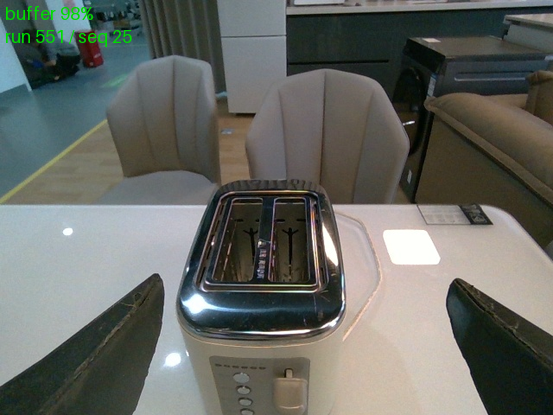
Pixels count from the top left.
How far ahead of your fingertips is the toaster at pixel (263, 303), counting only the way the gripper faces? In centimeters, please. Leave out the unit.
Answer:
13.5
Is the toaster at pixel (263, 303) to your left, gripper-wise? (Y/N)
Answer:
Y
